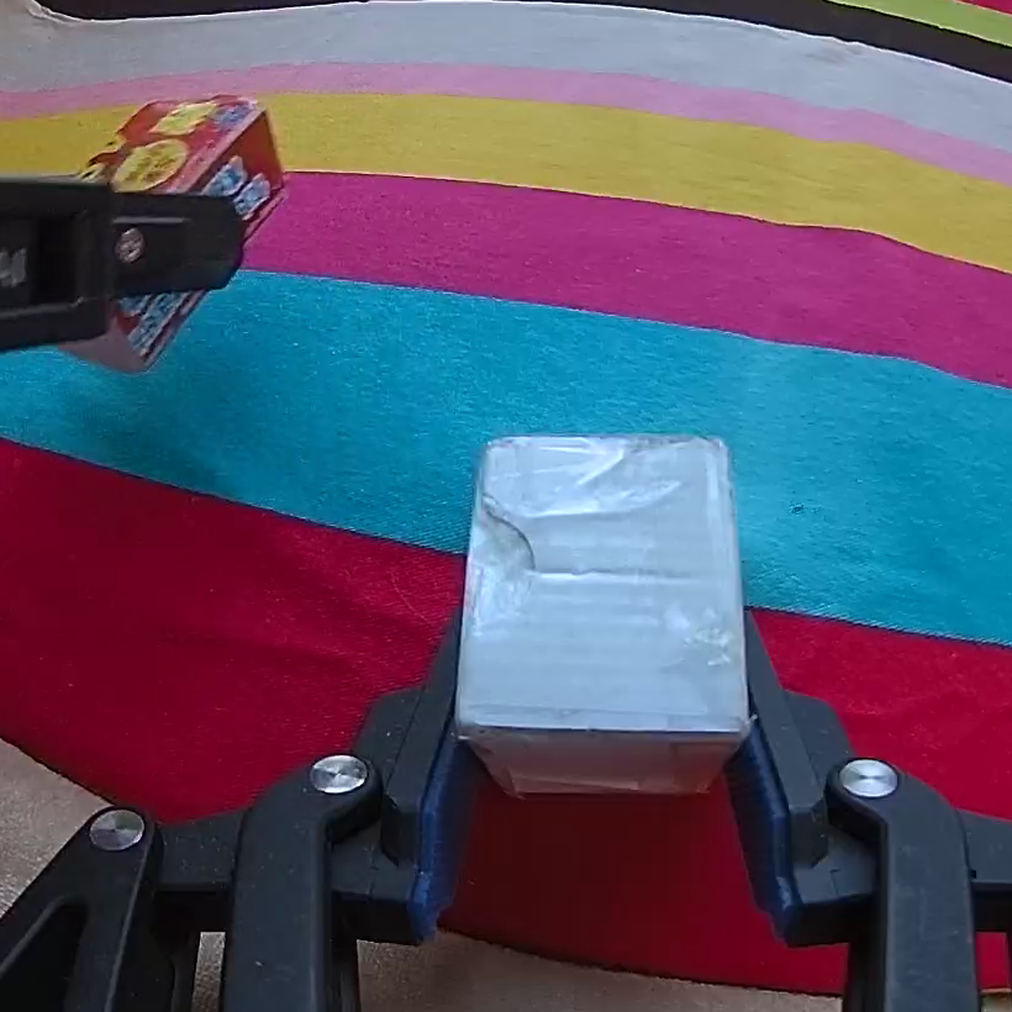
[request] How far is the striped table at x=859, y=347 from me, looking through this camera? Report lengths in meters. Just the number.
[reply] 0.166
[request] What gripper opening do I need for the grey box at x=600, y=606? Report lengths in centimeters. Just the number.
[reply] 3.3
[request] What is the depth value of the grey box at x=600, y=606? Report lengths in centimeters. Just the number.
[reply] 8.7
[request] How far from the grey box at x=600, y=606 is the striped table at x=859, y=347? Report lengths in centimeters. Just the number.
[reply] 10.6
